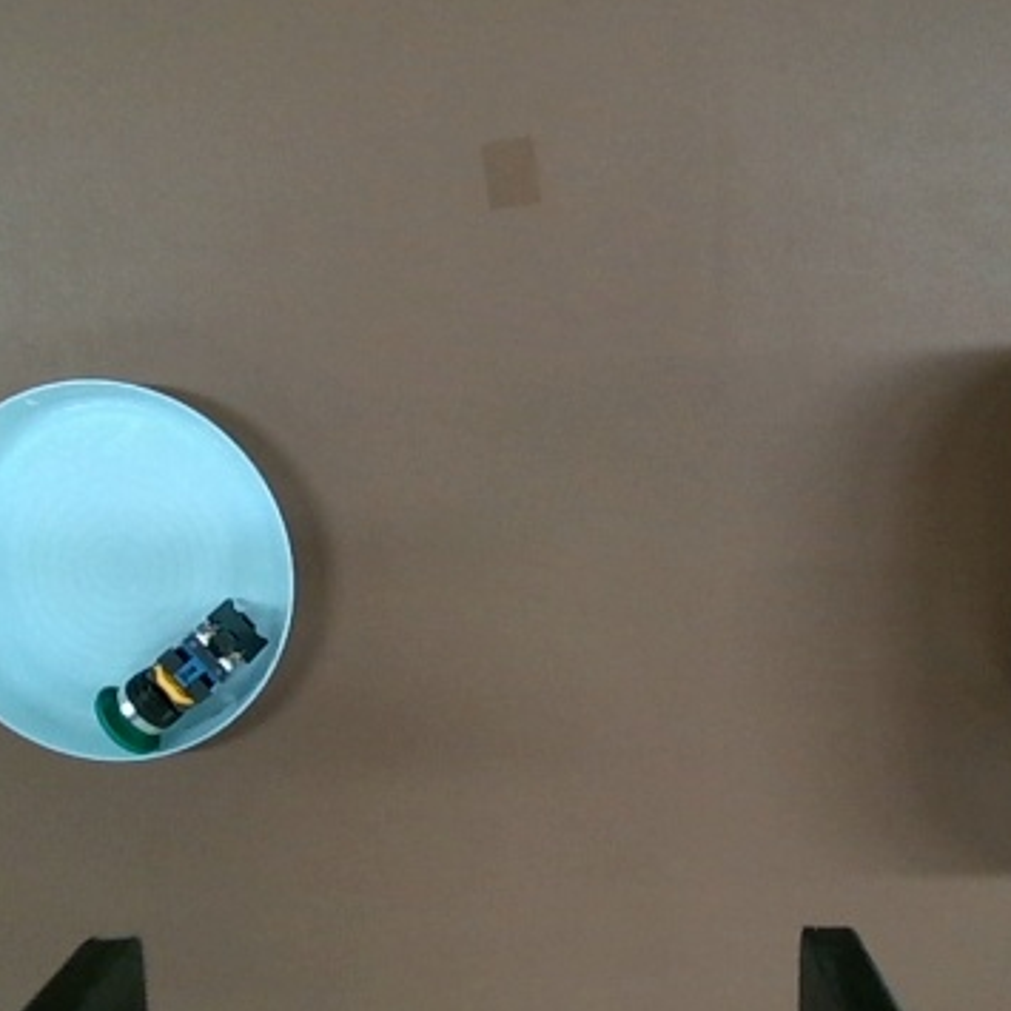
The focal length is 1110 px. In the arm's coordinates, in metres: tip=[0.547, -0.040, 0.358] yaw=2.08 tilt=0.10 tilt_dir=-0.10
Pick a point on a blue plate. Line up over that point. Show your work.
Blue plate: pixel (95, 514)
Where the gripper would land: (574, 531)
Error right in the image ~ -0.235 m
Error up in the image ~ 0.011 m
Image right, in the arm's axes = (cos(yaw), sin(yaw)) = (cos(2.08), sin(2.08)) = (-0.487, 0.873)
Image up, in the arm's axes = (-sin(yaw), cos(yaw)) = (-0.873, -0.487)
Move = error right * image right + error up * image up = -0.235 * (-0.487, 0.873) + 0.011 * (-0.873, -0.487) = (0.105, -0.211) m
New position = tip + move = (0.547, -0.040) + (0.105, -0.211) = (0.652, -0.251) m
Length of the move = sqrt(0.105**2 + (-0.211)**2) = 0.236 m
Lined up to begin with (within 0.02 m)? 0.236 >= 0.02, so no
